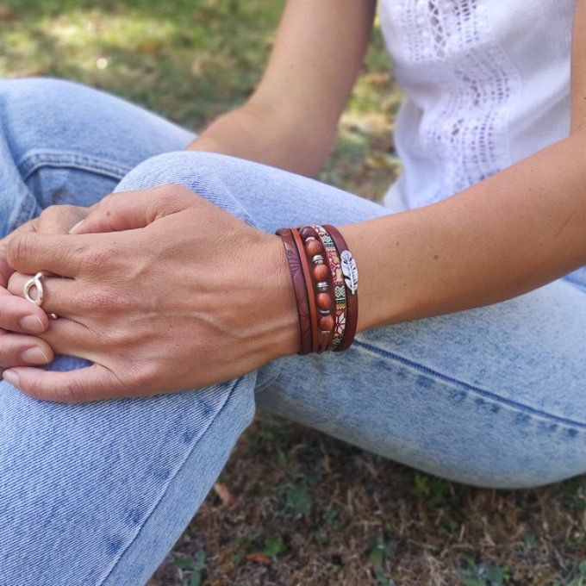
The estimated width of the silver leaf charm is 0.8 centimeters.
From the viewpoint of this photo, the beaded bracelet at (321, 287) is 46.8 centimeters away.
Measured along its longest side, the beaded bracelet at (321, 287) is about 5.9 centimeters.
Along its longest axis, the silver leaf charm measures 2.1 centimeters.
